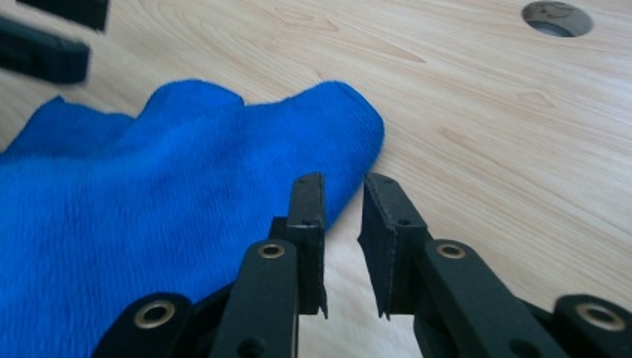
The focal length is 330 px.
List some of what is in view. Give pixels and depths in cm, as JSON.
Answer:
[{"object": "blue cloth", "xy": [148, 185], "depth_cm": 15.2}]

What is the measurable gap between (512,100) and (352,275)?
15.3cm

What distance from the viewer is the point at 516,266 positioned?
14.7cm

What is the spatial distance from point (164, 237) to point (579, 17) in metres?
0.33

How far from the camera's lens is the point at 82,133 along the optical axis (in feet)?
0.61

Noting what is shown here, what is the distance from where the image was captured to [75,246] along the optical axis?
0.435ft

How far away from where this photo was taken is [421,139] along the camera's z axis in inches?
7.43

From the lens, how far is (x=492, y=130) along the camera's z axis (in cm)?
19.0

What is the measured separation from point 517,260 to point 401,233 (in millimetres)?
108

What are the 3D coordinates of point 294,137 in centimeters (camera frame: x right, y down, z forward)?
(-1.1, -2.2, 17.7)

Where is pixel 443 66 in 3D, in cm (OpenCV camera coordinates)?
(8.9, -7.8, 22.3)

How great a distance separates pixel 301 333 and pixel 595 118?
0.21 m

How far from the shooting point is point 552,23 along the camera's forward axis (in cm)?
25.0

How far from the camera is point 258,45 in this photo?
0.24 m

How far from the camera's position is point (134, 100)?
21.6 cm

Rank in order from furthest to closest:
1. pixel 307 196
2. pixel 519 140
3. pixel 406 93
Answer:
pixel 406 93 > pixel 519 140 > pixel 307 196

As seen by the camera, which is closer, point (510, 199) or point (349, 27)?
point (510, 199)

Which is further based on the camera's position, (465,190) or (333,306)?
(465,190)
